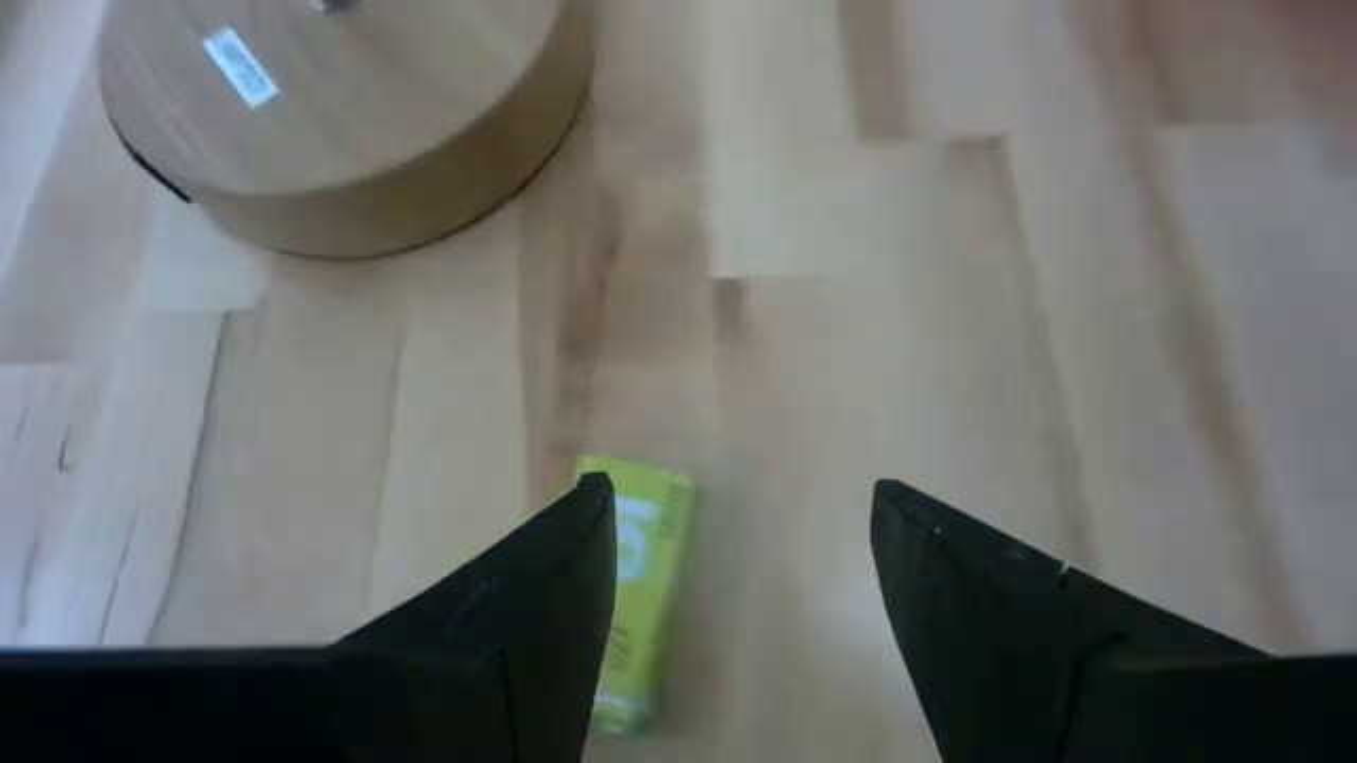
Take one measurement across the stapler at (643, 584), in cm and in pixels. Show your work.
Actual span ~ 6.1 cm
Opposite edges: (637, 464), (650, 720)
Apparent span = sqrt((650 - 637)**2 + (720 - 464)**2) = 256 px
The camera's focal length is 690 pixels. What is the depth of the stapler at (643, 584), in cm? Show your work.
Depth = focal length * actual span / apparent span = 690 * 6.1 / 256 = 16.4 cm
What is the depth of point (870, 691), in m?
0.170
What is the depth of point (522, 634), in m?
0.065
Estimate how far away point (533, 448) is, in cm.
20.3
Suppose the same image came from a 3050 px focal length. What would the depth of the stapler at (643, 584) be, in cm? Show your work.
Depth = focal length * actual span / apparent span = 3050 * 6.1 / 256 = 72.7 cm
